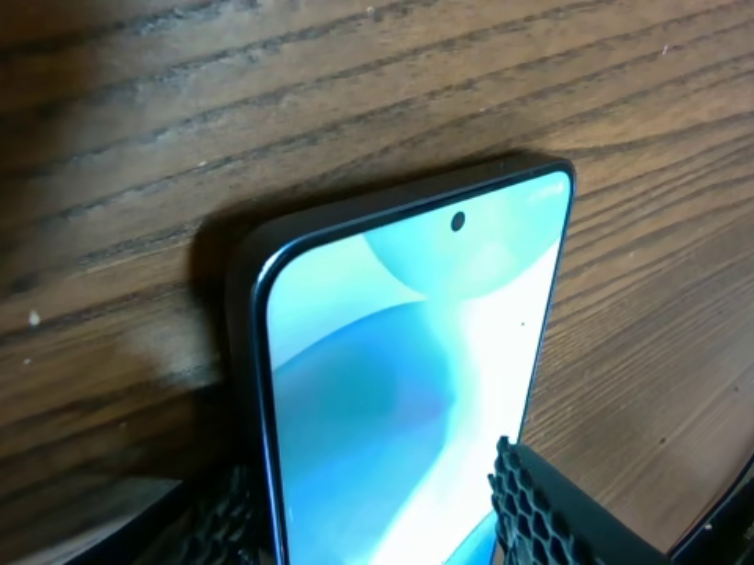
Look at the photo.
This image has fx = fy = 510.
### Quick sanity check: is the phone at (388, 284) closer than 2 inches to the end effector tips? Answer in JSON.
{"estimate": true}

